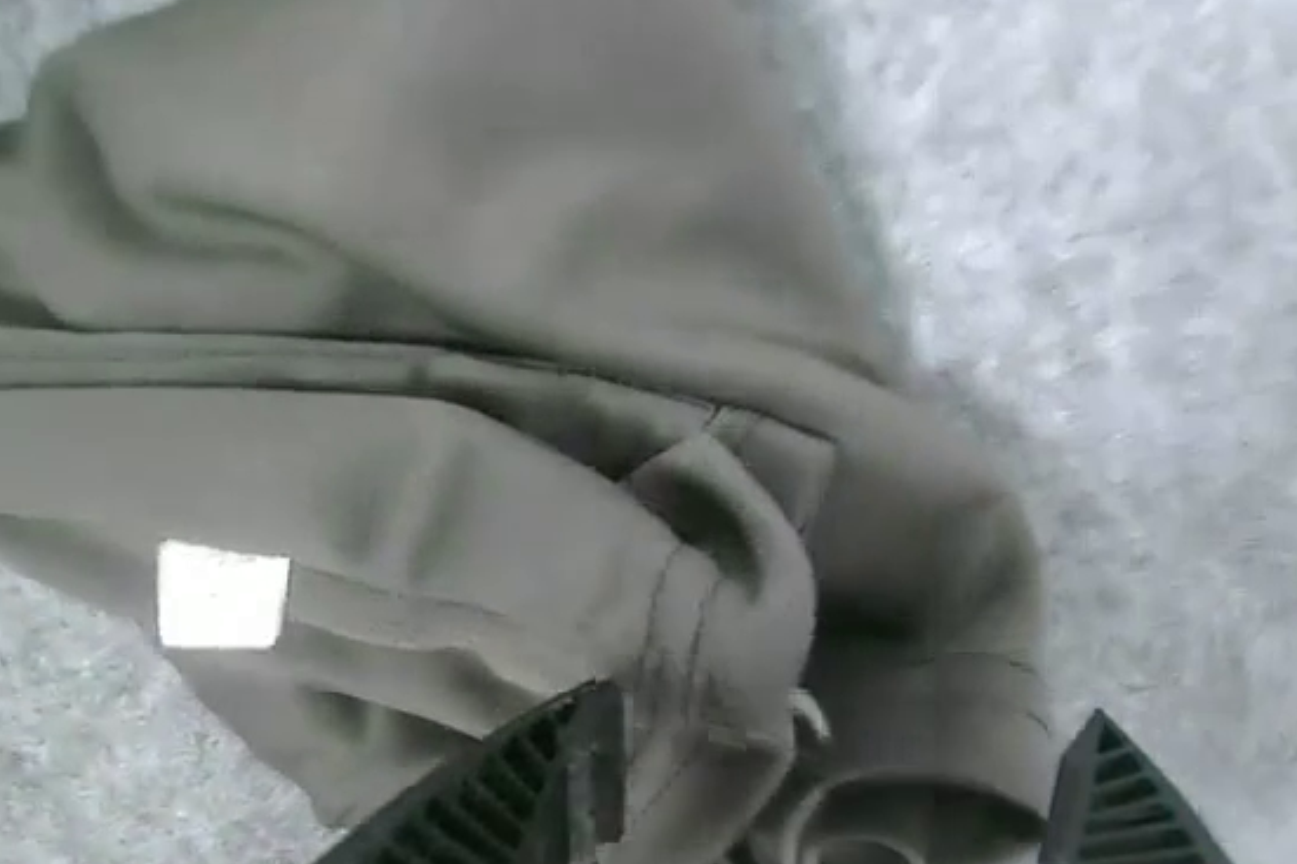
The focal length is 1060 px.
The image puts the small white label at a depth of 6.1 inches.
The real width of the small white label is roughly 0.8 inches.
